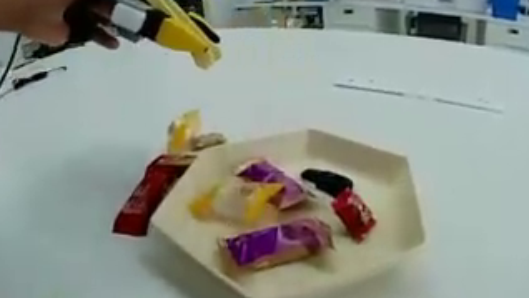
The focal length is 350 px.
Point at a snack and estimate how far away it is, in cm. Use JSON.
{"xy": [268, 247], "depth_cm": 23.5}
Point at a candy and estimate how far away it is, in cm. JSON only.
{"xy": [350, 205], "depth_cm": 26.2}
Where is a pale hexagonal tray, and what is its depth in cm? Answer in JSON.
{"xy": [380, 172], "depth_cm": 31.9}
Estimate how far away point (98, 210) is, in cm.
32.1
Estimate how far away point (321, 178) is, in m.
0.32
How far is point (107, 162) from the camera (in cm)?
41.2
